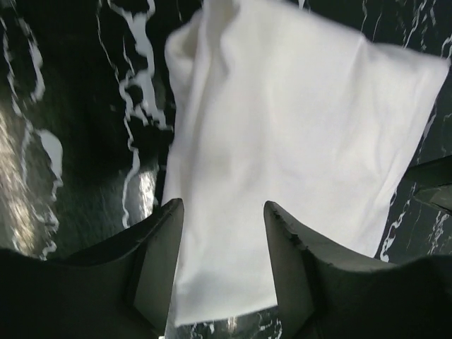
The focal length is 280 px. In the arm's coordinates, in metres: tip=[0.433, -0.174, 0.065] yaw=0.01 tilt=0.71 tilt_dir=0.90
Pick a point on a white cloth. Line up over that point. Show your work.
White cloth: at (301, 116)
Where the gripper would land: (200, 187)
Error right in the image ≈ 0.073 m
Error up in the image ≈ 0.042 m
Image right, in the arm's axes = (cos(yaw), sin(yaw)) = (cos(0.01), sin(0.01)) = (1.000, 0.010)
Image up, in the arm's axes = (-sin(yaw), cos(yaw)) = (-0.010, 1.000)
Move = error right · image right + error up · image up = 0.073 · (1.000, 0.010) + 0.042 · (-0.010, 1.000) = (0.073, 0.043) m
New position = tip + move = (0.433, -0.174) + (0.073, 0.043) = (0.506, -0.131) m
Length of the move = √(0.073² + 0.043²) = 0.085 m
Lined up before the move (within 0.02 m)? 0.085 ≥ 0.02, so no
